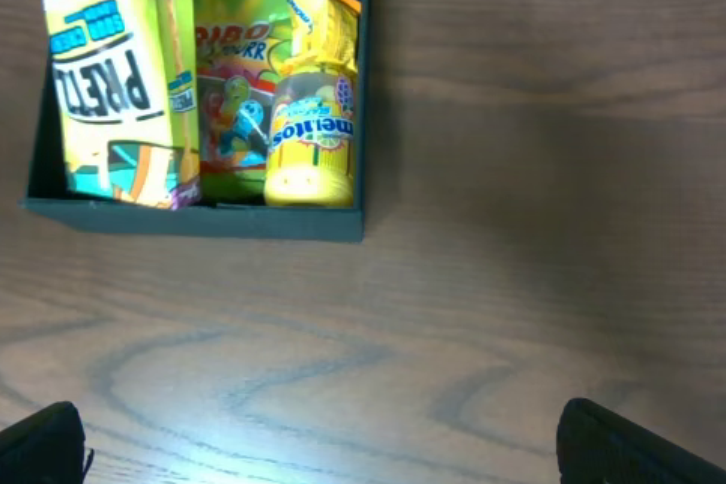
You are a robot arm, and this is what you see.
**Question:** Forward gap along the gripper's pointing direction between gripper tips and the packet @ <122, 32>? Reply in plain English.
**Answer:** The forward distance from the fingertips along the tool axis to the packet @ <122, 32> is 20.6 centimeters.

**Question:** In which direction and by how much should the end effector translate sideways to align with the packet @ <122, 32>? Reply in plain English.
**Answer:** Centering the tool tip on the packet @ <122, 32> calls for a sideways translation of 10.0 centimeters to the left.

